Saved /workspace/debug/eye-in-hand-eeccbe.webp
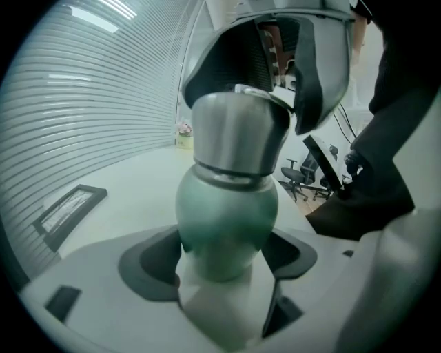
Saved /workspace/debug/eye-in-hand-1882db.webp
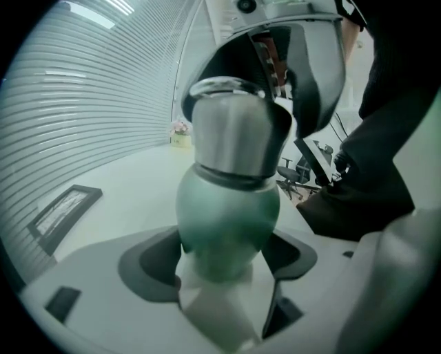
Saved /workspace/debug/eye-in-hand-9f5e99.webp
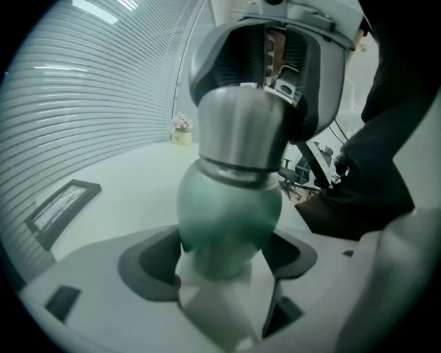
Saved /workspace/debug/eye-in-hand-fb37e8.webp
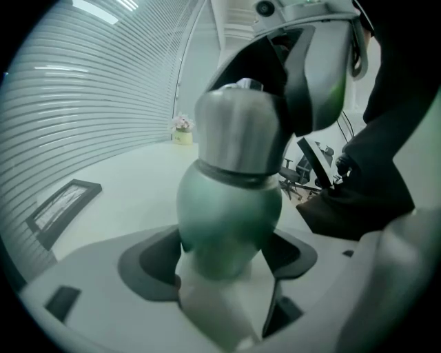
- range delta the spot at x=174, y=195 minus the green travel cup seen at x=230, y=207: 12.6 cm
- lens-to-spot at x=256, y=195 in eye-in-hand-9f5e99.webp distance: 6.2 cm
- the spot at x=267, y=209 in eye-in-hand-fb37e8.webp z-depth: 6.2 cm
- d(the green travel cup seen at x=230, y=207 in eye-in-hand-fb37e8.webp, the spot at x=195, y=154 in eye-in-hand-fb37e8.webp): 42.0 cm
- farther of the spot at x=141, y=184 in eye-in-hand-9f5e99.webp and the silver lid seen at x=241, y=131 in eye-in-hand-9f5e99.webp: the spot at x=141, y=184 in eye-in-hand-9f5e99.webp
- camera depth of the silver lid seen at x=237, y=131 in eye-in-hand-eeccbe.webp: 4.9 cm
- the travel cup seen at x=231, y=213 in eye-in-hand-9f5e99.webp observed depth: 5.1 cm
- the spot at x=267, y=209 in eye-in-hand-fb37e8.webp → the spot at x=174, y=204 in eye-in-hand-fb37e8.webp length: 14.8 cm
